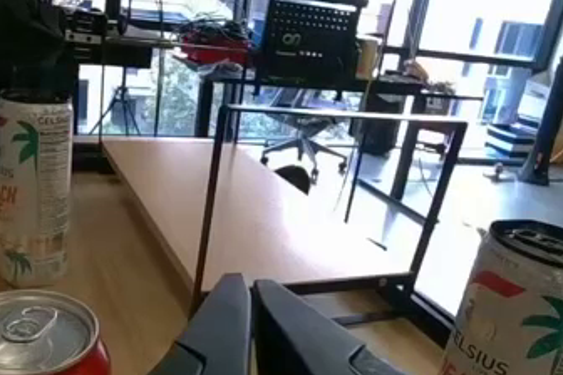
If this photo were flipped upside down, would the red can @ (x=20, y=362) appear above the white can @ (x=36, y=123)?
yes
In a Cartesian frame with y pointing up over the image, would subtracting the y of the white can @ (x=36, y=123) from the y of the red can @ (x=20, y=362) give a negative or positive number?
negative
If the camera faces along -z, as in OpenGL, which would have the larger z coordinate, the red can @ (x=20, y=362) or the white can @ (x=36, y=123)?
the red can
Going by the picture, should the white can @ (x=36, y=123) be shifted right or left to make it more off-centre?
left
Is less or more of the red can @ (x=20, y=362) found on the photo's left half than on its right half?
more
